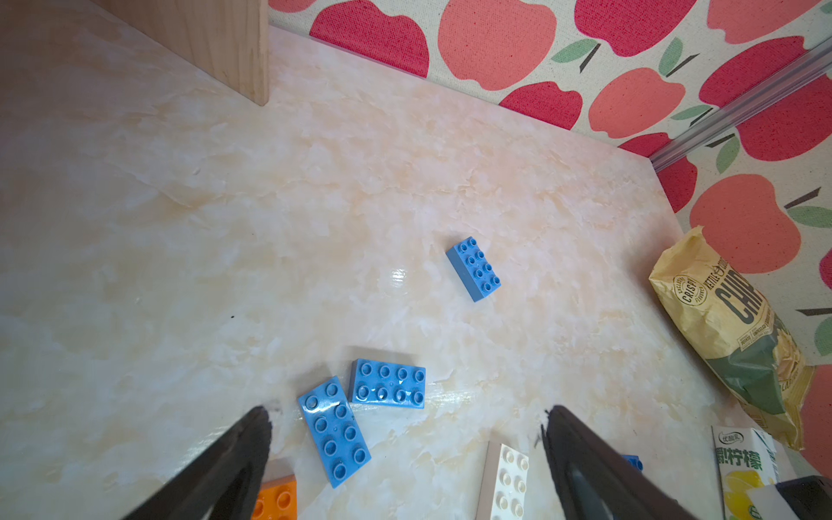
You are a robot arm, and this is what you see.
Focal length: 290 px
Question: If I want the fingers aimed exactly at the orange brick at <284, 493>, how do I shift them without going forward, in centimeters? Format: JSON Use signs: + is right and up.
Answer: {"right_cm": -8.4, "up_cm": -13.1}

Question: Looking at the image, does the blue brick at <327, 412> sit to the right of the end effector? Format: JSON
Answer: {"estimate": false}

